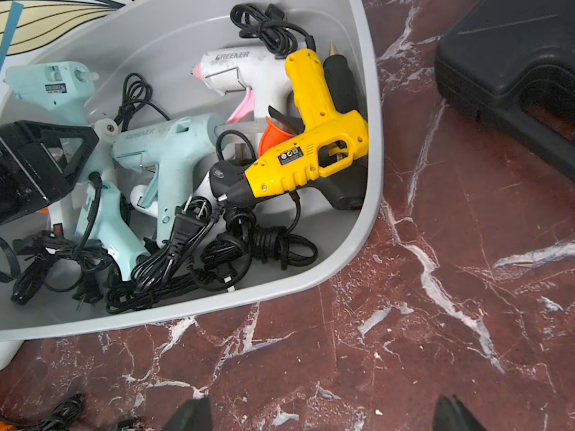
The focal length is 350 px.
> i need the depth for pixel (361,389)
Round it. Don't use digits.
twenty-nine centimetres
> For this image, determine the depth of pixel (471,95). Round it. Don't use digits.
twenty-seven centimetres
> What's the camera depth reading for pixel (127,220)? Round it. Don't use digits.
forty-two centimetres
